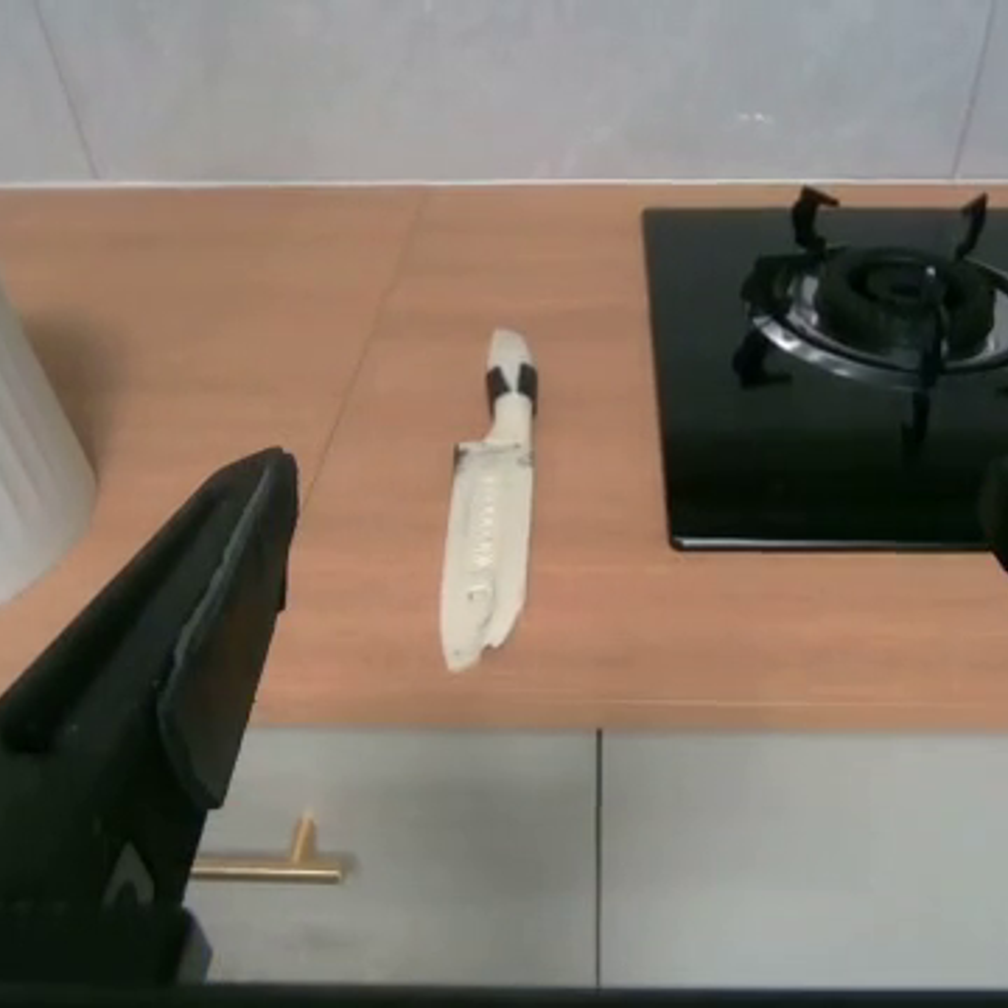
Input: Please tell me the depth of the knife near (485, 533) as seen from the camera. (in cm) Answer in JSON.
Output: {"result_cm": 42.7}
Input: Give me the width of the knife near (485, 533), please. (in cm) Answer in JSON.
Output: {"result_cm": 3.9}
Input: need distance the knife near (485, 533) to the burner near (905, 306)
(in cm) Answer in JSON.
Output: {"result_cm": 32.8}
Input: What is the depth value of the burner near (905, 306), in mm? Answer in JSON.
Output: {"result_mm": 586}
